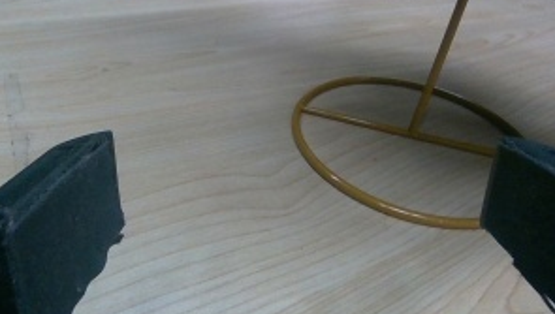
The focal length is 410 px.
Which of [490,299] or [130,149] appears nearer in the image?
[490,299]

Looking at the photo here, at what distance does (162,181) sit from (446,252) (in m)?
0.148

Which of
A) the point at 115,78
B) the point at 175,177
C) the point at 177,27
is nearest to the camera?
the point at 175,177

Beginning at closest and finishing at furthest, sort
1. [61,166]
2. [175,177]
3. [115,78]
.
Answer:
1. [61,166]
2. [175,177]
3. [115,78]

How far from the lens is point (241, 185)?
0.223 metres

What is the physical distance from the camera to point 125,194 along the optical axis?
207mm

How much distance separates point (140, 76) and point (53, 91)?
0.200 feet

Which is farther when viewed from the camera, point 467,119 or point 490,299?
point 467,119

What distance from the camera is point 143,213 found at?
19.9cm

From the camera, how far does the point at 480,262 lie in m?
0.198

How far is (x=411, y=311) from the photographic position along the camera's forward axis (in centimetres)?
17.4

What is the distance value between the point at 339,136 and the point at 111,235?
19.8 cm

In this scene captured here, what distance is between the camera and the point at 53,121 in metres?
0.248

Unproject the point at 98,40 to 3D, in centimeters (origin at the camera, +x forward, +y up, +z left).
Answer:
(34.7, 10.2, 15.7)

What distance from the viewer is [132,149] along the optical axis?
0.775 ft

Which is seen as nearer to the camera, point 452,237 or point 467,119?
point 452,237

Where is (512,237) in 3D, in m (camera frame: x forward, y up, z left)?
(0.088, -0.017, -0.049)

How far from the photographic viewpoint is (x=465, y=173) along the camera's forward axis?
0.824 feet

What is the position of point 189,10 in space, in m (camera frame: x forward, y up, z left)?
(0.428, 0.157, 0.095)

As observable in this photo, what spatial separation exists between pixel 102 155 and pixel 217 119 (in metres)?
0.187

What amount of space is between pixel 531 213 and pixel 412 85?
26.6cm

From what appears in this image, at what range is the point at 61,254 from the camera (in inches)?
2.79

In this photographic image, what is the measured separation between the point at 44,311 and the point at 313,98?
255mm
